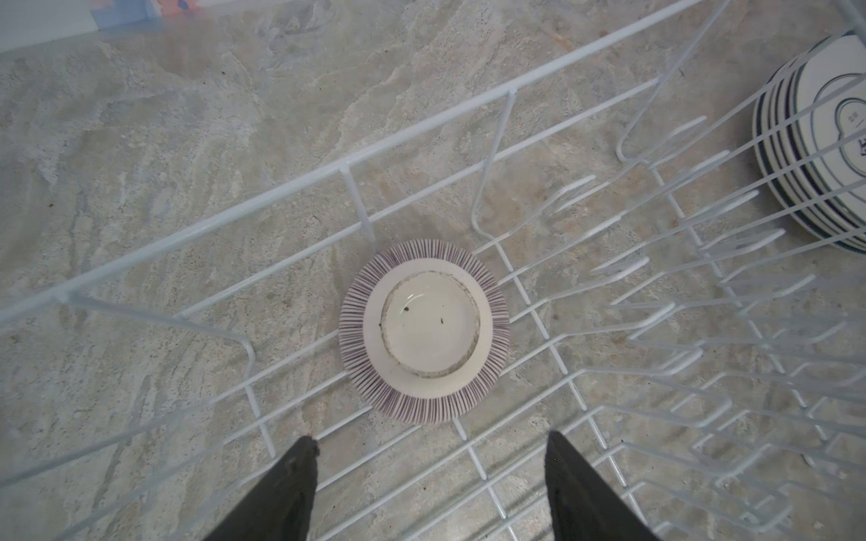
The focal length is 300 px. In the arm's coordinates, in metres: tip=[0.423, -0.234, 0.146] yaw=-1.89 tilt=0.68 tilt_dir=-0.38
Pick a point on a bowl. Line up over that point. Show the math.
Bowl: pixel (424, 328)
Spot straight below the gripper: (417, 409)
Error right in the image ≈ 0.003 m
Error up in the image ≈ 0.039 m
Image right, in the arm's axes = (cos(yaw), sin(yaw)) = (cos(-1.89), sin(-1.89)) = (-0.314, -0.949)
Image up, in the arm's axes = (-sin(yaw), cos(yaw)) = (0.949, -0.314)
Move = error right · image right + error up · image up = 0.003 · (-0.314, -0.949) + 0.039 · (0.949, -0.314) = (0.036, -0.015) m
Goal = tip + move = (0.423, -0.234) + (0.036, -0.015) = (0.459, -0.249) m
Length of the move = √(0.036² + (-0.015)²) = 0.039 m
Already lined up (within 0.02 m)? 0.039 ≥ 0.02, so no
